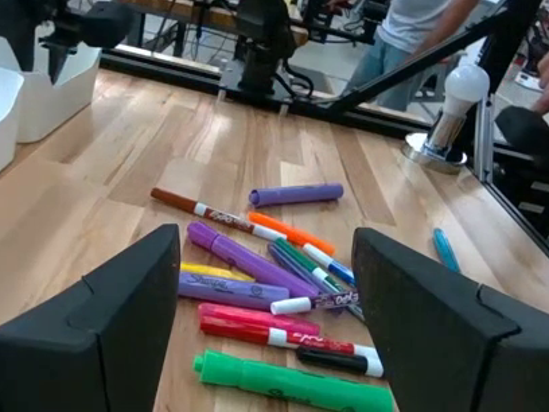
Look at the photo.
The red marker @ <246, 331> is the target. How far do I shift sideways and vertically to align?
left by 0.1 inches, down by 5.6 inches
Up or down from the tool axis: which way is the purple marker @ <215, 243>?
down
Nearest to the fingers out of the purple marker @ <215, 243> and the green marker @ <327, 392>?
the green marker
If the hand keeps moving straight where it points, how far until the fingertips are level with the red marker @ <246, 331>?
5.5 inches
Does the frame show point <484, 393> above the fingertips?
no
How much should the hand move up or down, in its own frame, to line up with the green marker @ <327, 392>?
down by 6.0 inches
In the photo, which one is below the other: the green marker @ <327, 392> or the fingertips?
the green marker @ <327, 392>
